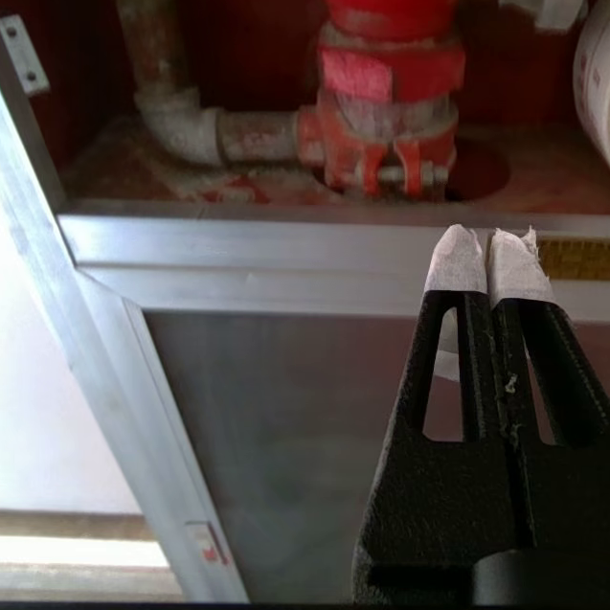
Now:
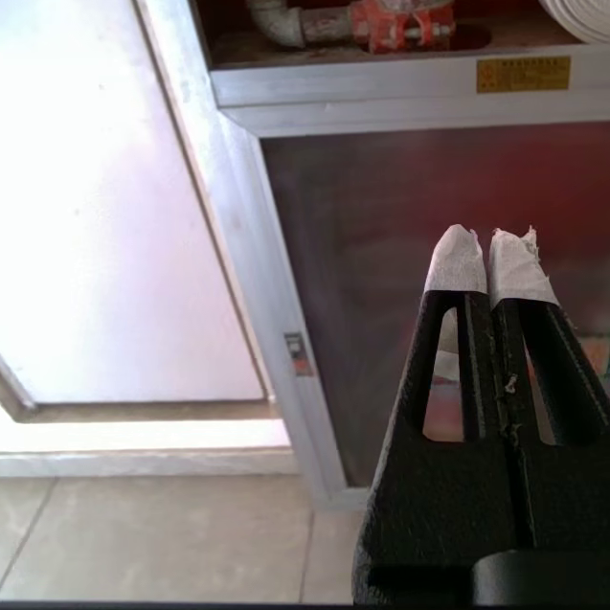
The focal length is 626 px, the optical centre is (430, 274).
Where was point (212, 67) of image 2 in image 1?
[62, 208]
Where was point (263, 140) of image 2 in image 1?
[148, 312]
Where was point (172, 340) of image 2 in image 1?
[63, 452]
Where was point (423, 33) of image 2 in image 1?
[407, 177]
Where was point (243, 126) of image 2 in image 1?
[116, 292]
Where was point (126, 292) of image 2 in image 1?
out of view
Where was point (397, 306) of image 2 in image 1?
[345, 503]
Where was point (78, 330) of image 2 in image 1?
out of view
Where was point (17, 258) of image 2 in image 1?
out of view
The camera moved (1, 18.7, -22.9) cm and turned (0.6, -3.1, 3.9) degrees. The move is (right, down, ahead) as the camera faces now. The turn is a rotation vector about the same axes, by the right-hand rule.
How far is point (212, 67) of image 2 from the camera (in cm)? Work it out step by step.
Same point in image 1: (62, 208)
Lens distortion: small
Corrected for the turn = (62, 208) rotated by (-0.6, 3.1, -3.9) degrees = (103, 240)
Shift in y = 240 − 67 = 173 px
Pixels from centre = 240 − 274 = -34 px
Depth = (focal length × move down − pixels from centre × move ahead) / shift = (626 × 18.7 − (-34) × (-22.9)) / 173 = (11706.2 − 778.6) / 173 = 10927.6 / 173 = 63.2 cm
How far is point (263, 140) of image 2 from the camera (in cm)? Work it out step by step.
Same point in image 1: (148, 312)
Lens distortion: small
Corrected for the turn = (148, 312) rotated by (-0.6, 3.1, -3.9) degrees = (191, 335)
Shift in y = 335 − 140 = 195 px
Pixels from centre = 335 − 274 = 61 px
Depth = (focal length × move down − pixels from centre × move ahead) / shift = (626 × 18.7 − 61 × (-22.9)) / 195 = (11706.2 − (-1396.9)) / 195 = 13103.1 / 195 = 67.2 cm
